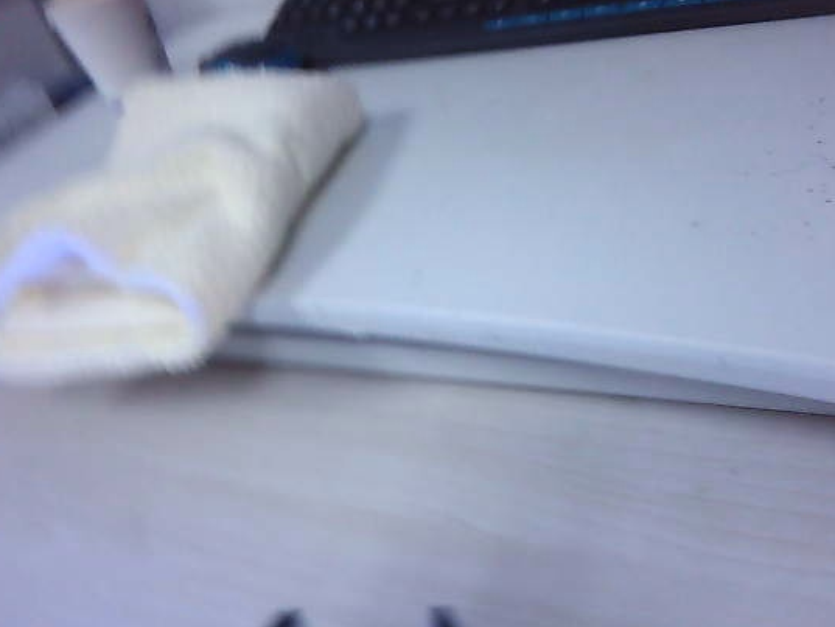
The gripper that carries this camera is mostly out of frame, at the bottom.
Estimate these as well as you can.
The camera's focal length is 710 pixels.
**Question:** How far off is the cloth at pixel (122,273) from the hand's fingertips?
**Answer:** 26 centimetres

